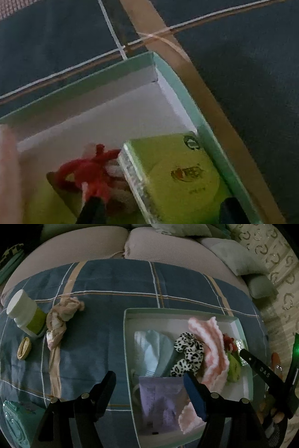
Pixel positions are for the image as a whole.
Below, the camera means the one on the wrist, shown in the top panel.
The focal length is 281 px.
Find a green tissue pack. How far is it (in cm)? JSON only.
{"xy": [177, 186], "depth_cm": 12.8}
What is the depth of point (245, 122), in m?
0.18
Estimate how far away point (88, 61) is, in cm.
23.2
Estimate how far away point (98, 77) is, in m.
0.19
